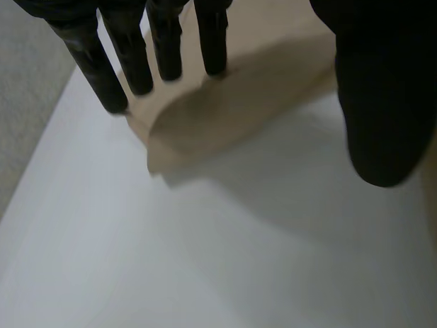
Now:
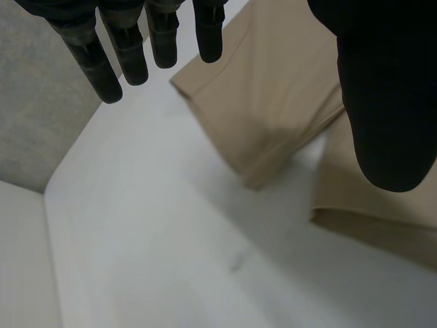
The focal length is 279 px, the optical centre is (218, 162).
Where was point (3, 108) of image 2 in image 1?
out of view
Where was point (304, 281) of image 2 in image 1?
out of view
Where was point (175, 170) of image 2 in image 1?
[131, 247]
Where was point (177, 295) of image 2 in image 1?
out of view
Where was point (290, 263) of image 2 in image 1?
out of view
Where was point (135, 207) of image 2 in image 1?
[81, 316]
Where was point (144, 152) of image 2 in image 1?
[86, 218]
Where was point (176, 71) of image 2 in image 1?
hidden
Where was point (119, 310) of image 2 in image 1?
out of view
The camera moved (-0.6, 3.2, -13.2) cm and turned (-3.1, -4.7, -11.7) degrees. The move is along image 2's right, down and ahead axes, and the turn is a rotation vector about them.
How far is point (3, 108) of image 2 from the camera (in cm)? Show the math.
Same point in image 1: out of view, so can't triangulate
Estimated depth ~ 57.6 cm
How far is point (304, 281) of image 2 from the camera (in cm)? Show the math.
Same point in image 1: out of view, so can't triangulate
Estimated depth ~ 20.5 cm
